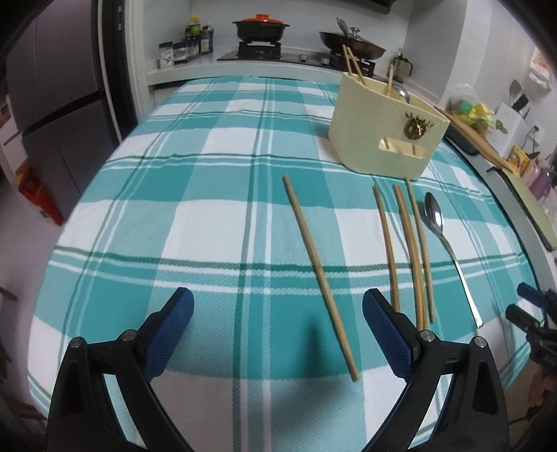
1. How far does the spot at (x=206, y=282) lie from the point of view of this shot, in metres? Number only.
0.17
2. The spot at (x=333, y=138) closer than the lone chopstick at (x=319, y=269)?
No.
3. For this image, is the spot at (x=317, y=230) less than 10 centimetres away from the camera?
No.
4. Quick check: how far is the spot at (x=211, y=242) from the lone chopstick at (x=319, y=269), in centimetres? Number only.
10
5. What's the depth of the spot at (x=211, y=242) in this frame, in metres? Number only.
0.20
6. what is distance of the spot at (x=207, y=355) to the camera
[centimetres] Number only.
13
